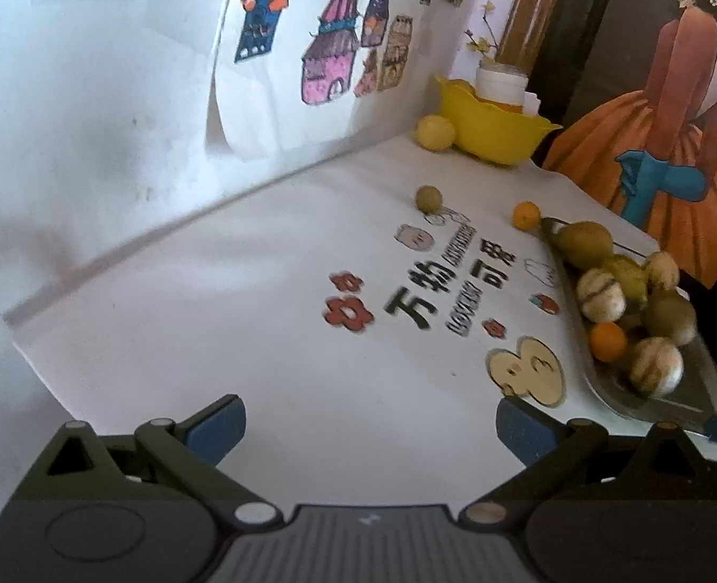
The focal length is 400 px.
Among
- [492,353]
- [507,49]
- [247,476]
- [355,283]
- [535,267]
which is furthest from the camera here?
[507,49]

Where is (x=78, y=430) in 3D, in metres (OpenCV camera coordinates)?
(-0.071, 0.034, 0.076)

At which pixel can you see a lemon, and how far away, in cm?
[437,132], 53.8 cm

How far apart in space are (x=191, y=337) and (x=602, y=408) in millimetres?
272

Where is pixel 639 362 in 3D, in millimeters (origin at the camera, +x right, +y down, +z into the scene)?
(215, 53, 243)

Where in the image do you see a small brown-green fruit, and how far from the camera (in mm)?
[428, 197], 378 mm

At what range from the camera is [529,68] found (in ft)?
1.985

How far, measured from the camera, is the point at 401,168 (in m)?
0.468

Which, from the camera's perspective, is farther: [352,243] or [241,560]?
[352,243]

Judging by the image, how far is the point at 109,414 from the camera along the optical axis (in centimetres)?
15.1

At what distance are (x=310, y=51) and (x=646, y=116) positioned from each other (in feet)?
2.774

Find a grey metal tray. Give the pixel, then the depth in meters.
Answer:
(696, 376), 0.282 meters

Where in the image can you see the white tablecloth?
(240, 306)

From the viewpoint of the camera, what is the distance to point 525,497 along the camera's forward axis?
6.1 centimetres

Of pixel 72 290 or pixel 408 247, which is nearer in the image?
pixel 72 290

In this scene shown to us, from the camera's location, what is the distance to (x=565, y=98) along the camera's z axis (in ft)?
2.509

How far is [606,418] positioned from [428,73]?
55.2cm

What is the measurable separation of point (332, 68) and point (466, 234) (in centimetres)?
20.8

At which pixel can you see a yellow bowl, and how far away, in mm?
(495,132), 535 mm

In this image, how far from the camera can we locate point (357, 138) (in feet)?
1.504

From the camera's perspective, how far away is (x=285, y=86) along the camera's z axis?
28.9cm

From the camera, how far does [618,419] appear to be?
226 mm
